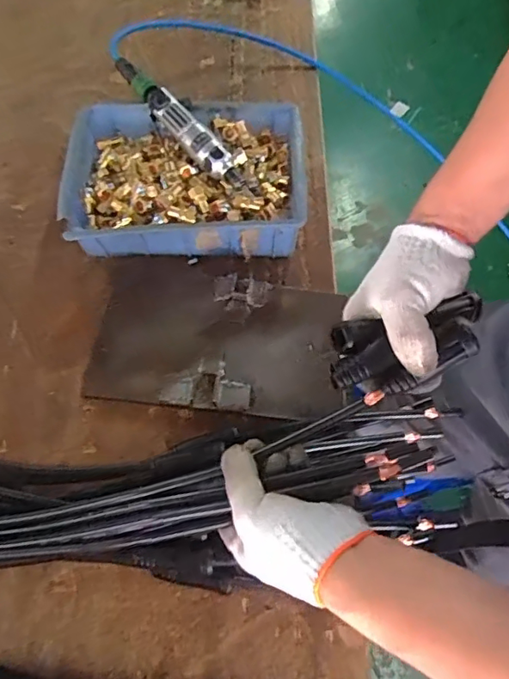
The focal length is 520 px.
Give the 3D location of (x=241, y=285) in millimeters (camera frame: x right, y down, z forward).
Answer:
(-17, -68, 659)

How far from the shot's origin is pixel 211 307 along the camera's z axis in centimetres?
64.6

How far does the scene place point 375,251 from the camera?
1649mm

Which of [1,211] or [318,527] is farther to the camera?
[1,211]

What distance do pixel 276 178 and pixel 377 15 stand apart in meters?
1.892

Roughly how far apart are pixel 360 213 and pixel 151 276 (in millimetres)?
1141

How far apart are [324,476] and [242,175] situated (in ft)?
1.337

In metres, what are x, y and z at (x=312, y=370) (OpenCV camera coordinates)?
(0.069, 0.036, 0.614)

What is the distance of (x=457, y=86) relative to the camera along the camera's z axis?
1.942 metres

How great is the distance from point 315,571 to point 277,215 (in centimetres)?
42.5

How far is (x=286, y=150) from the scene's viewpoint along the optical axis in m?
0.701

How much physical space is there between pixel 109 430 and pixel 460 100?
1888mm

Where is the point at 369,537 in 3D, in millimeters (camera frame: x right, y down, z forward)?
(82, 142, 371)

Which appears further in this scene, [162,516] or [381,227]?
[381,227]

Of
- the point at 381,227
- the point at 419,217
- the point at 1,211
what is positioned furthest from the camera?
the point at 381,227

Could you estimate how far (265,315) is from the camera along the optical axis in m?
0.645

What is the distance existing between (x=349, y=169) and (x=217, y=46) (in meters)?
0.988

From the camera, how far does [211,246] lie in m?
0.671

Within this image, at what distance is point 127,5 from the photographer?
0.930 meters

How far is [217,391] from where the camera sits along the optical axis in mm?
596

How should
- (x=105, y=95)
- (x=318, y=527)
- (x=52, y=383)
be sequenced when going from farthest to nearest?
(x=105, y=95)
(x=52, y=383)
(x=318, y=527)

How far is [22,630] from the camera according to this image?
0.514 meters

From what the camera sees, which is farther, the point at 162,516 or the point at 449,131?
the point at 449,131
